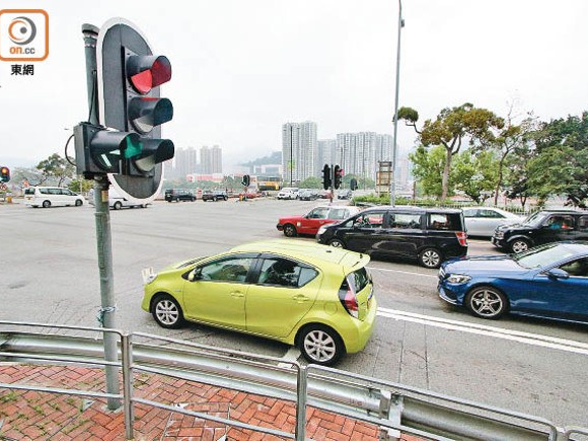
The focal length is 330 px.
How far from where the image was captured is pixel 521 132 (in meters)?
21.9

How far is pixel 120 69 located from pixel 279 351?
3670 millimetres

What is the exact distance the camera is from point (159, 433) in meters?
2.78

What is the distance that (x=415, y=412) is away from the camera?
269cm

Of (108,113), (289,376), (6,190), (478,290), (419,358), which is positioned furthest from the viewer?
(6,190)

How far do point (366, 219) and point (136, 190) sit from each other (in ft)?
28.2

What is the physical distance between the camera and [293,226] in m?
14.5

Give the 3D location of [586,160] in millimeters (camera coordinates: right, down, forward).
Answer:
(15906, -3243, 18182)

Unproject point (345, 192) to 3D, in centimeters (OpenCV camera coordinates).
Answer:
(944, -520, 6158)

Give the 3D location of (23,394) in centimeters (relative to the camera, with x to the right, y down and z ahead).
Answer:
(-261, 168, 322)

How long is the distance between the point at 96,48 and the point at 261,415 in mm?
3177

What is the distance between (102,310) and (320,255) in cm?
270

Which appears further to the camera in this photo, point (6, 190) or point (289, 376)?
point (6, 190)

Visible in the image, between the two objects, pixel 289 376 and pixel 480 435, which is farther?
pixel 289 376

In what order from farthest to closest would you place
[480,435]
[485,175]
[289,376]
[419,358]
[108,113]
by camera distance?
[485,175], [419,358], [289,376], [480,435], [108,113]

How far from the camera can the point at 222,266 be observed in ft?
15.7

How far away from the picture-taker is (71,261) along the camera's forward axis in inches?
369

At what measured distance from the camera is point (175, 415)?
302 centimetres

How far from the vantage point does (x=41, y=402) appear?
3111mm

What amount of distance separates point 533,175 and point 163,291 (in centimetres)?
2202

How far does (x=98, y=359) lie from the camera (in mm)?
3449

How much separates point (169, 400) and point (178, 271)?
2127mm
